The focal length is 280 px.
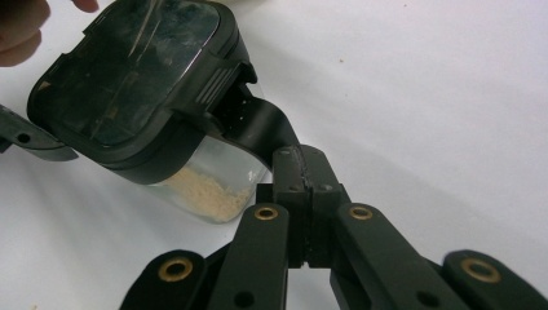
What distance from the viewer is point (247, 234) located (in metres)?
0.06

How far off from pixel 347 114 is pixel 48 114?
0.483ft

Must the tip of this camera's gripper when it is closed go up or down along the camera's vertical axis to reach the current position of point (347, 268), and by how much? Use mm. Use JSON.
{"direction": "down", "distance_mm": 21}

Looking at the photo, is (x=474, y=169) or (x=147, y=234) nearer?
(x=474, y=169)

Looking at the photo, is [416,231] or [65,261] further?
[65,261]

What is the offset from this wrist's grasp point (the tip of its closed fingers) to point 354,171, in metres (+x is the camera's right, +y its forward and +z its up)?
(0.036, 0.043, -0.003)

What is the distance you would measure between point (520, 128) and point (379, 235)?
5.23 inches

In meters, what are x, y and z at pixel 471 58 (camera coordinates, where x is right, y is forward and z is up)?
(0.118, 0.167, 0.058)

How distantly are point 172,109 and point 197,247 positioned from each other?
0.10 m

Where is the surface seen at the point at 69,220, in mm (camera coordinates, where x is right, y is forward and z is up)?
(-142, 194, -46)

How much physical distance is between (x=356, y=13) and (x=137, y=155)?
19.1 cm

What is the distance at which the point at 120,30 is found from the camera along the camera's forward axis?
0.378ft

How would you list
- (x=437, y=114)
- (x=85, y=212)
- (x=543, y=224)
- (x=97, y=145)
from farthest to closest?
(x=85, y=212)
(x=437, y=114)
(x=543, y=224)
(x=97, y=145)

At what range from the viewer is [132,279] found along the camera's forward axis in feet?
0.53

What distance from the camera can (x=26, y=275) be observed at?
0.18 m

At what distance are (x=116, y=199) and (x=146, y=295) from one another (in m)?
0.17

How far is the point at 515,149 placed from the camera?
0.14 m

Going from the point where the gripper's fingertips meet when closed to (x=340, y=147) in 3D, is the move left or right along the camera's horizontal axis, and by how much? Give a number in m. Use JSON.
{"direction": "right", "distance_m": 0.030}

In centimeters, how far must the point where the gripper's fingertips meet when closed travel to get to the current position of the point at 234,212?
6.3

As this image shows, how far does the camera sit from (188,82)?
95mm

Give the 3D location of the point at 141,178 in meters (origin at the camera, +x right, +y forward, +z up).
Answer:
(-0.049, 0.103, -0.009)

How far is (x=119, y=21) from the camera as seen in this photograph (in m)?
0.12

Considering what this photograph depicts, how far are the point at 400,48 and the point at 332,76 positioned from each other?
0.05 meters

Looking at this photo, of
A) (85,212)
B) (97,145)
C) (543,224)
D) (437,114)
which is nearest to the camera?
(97,145)

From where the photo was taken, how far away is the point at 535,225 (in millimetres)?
121

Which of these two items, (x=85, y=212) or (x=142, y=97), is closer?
(x=142, y=97)

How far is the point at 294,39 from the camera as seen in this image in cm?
21.5
